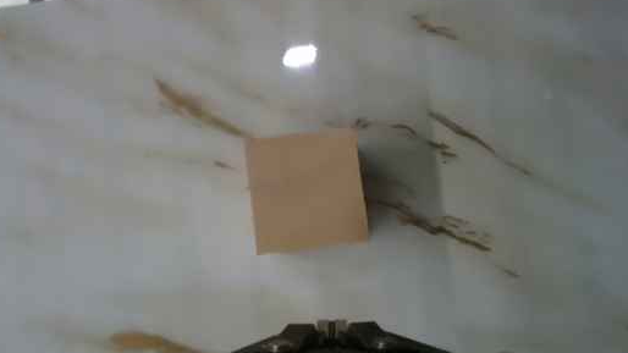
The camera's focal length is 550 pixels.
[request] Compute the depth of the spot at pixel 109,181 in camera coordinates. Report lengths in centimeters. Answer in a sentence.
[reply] Measured from the camera, the spot at pixel 109,181 is 34.0 centimeters away.
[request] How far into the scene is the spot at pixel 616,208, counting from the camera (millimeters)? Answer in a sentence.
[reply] From the viewpoint of this photo, the spot at pixel 616,208 is 324 millimeters away.
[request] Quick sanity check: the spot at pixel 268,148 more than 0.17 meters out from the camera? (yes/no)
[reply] yes
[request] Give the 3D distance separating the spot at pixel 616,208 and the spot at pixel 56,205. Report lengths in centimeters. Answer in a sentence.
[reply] As the crow flies, the spot at pixel 616,208 to the spot at pixel 56,205 is 33.5 centimeters.
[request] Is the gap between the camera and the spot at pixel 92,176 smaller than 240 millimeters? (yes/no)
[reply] no
